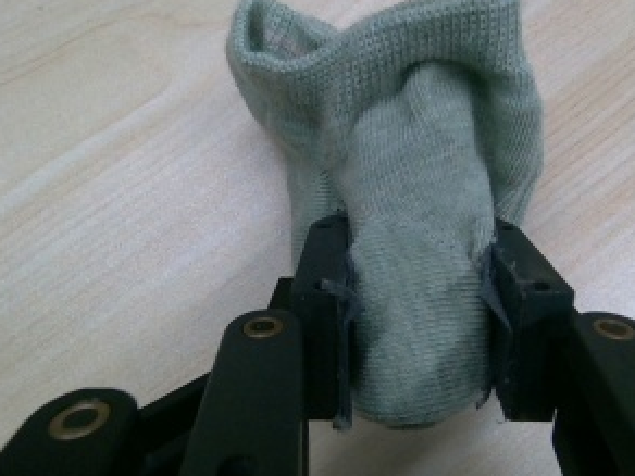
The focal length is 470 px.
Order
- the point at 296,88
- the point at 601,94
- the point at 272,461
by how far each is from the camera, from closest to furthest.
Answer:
1. the point at 272,461
2. the point at 296,88
3. the point at 601,94

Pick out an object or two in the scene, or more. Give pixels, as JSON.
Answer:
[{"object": "grey-green sock", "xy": [405, 177]}]

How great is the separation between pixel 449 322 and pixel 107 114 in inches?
4.28

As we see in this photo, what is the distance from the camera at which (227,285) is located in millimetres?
123

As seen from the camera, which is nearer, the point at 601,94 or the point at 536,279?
the point at 536,279

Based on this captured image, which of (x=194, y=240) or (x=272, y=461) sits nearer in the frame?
(x=272, y=461)

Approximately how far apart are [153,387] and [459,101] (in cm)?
9.8

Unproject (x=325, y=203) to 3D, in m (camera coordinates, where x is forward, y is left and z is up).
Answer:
(0.110, -0.002, 0.008)

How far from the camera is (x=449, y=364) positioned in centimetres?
8.3

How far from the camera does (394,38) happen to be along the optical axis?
8.8 cm

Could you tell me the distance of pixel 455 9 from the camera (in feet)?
0.27

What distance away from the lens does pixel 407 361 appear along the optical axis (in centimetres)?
8.3

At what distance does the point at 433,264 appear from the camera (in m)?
0.09

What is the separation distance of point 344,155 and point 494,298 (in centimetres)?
4.3

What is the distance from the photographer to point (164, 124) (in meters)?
0.13

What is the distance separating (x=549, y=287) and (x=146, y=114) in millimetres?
113

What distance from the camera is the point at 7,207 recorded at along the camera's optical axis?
134 mm

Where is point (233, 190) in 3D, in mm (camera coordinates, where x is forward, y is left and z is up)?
(128, 22, 13)
